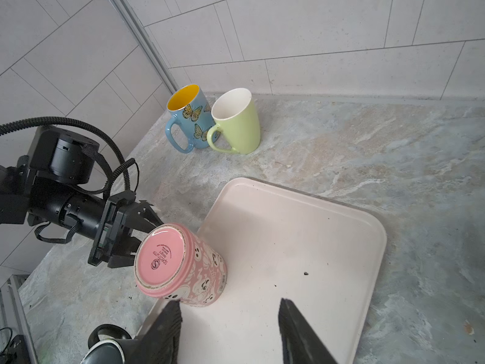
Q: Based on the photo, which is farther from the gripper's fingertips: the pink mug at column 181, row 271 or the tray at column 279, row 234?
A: the tray
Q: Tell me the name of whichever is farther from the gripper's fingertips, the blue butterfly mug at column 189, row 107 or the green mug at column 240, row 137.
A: the blue butterfly mug
